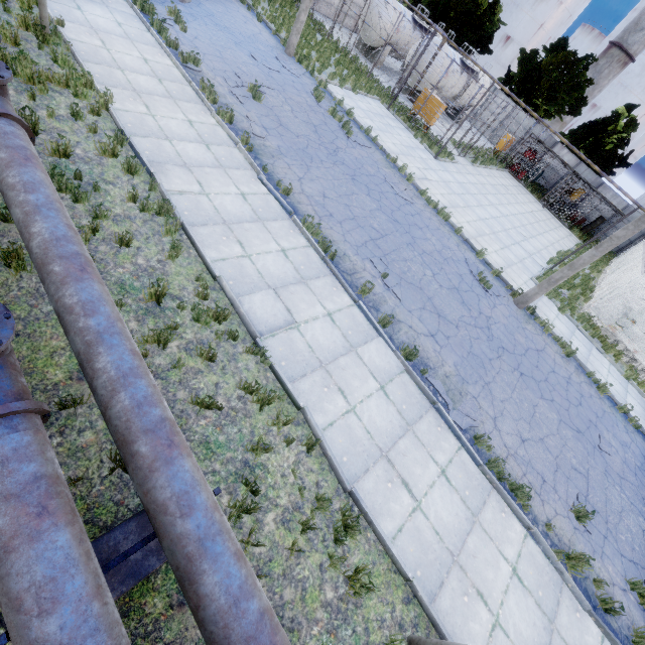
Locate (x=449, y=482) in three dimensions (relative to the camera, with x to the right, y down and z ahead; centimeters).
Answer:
(252, 315, 636)

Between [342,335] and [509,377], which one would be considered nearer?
[342,335]

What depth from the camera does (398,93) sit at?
73.2 ft

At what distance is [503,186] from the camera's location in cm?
2522

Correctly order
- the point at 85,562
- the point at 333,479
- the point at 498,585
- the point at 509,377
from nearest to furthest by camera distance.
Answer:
the point at 85,562 < the point at 333,479 < the point at 498,585 < the point at 509,377

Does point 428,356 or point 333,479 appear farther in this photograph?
point 428,356

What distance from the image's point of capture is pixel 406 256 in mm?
10859

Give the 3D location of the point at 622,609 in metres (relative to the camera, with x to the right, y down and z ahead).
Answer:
(5.73, 5.48, 6.16)

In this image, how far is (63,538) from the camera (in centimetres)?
258

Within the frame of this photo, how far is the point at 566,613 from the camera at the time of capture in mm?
5953

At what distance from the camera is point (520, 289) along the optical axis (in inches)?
562

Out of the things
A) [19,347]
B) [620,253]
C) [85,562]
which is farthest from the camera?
[620,253]

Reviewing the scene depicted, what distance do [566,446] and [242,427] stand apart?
9229 millimetres

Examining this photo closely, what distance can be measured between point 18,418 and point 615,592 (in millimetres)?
10879

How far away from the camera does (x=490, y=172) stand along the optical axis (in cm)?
2589

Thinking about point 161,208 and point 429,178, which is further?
point 429,178

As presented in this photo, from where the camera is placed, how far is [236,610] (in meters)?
2.80

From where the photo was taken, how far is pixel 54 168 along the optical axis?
5629 millimetres

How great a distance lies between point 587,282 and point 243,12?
24.9 m

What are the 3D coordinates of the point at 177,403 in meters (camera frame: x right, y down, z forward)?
(-2.13, 1.20, 4.76)

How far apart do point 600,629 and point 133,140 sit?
1403 centimetres

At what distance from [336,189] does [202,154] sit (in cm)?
448

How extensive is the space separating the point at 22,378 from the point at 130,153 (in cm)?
614
